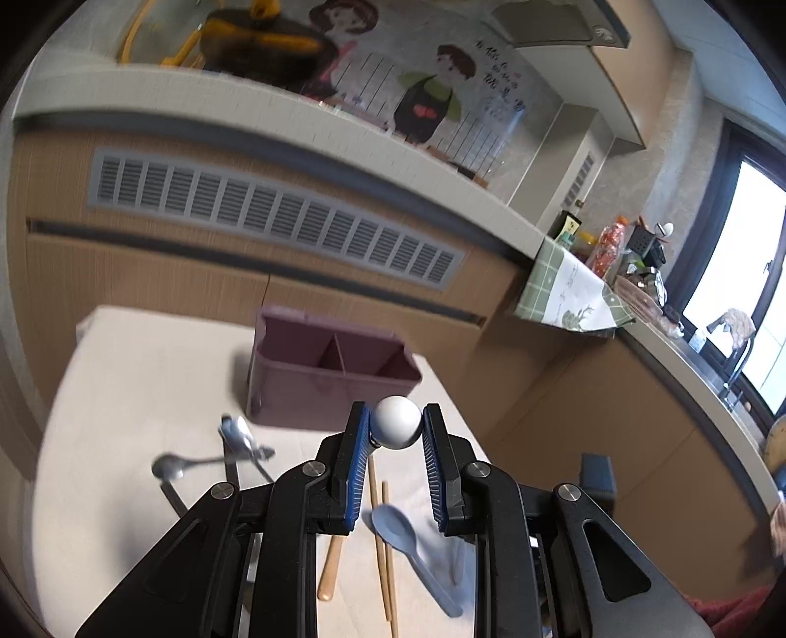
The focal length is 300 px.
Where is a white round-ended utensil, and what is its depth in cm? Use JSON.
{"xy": [396, 421], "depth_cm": 10.5}
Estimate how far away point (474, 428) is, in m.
0.959
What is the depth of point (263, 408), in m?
0.288
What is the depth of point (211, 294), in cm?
37.0
